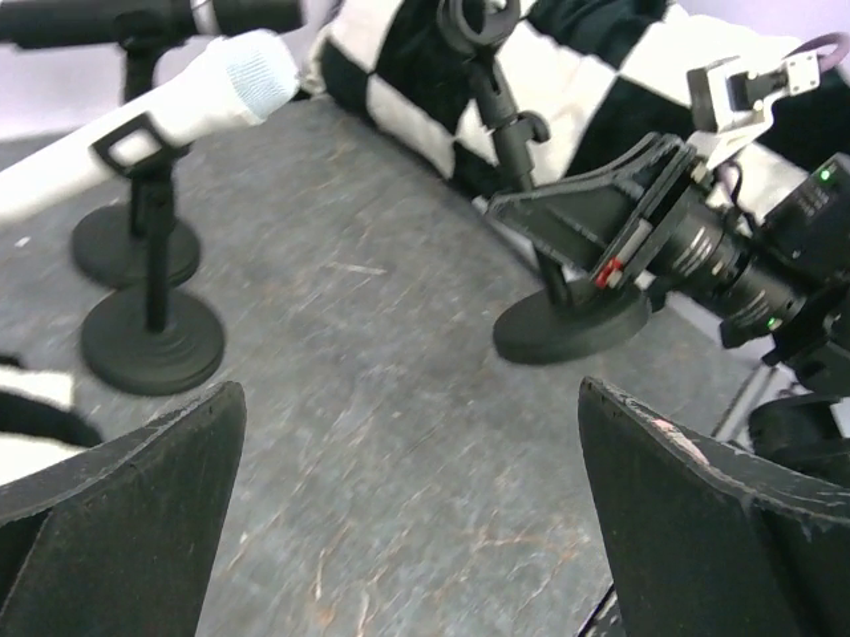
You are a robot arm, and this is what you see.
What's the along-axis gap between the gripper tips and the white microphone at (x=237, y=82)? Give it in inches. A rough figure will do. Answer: 9 inches
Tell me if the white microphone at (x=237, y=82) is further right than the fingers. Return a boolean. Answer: false
